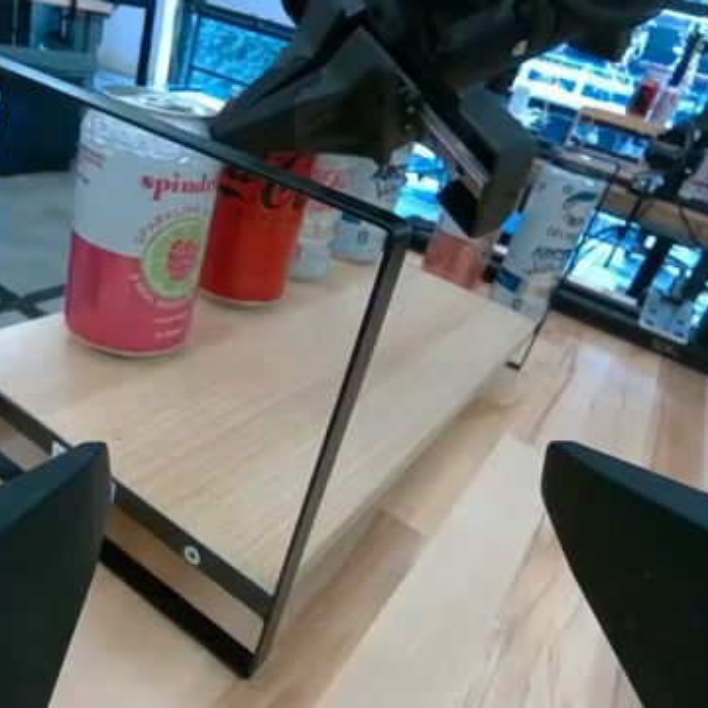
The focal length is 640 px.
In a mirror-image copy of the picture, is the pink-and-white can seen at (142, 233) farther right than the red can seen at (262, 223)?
yes

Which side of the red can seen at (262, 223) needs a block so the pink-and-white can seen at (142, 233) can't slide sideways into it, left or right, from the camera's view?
left

